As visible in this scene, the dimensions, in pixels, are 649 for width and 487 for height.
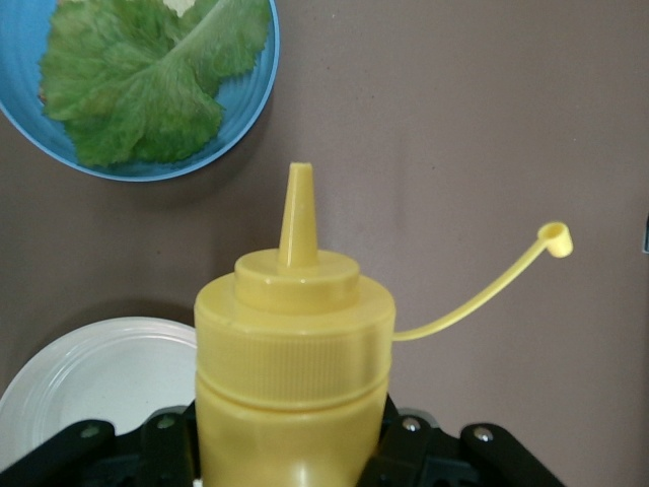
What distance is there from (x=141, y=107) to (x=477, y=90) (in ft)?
0.84

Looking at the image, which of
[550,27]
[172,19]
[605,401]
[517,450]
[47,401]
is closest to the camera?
[517,450]

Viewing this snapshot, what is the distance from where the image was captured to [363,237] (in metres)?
0.32

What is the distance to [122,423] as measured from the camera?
0.973 feet

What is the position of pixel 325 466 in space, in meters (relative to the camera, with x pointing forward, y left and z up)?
(0.090, 0.000, -0.051)

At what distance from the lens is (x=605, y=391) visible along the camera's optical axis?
35.4cm

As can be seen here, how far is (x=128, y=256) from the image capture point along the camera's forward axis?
296mm

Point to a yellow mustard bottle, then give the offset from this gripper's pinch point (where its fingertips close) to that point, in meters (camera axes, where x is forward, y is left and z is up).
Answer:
(294, 376), offset (-0.082, -0.004, 0.032)

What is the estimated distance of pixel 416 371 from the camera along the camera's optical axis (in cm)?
33.0

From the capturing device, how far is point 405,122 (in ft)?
1.04

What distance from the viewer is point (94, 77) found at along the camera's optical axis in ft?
0.85

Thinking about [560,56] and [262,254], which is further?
[560,56]

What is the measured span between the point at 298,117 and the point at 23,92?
189 mm

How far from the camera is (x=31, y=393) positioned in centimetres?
27.9

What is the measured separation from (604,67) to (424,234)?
0.703ft

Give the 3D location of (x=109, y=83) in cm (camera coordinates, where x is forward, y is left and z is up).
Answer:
(25.8, 14.5, 10.7)

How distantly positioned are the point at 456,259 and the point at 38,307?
328 millimetres

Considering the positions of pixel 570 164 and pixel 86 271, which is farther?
pixel 570 164
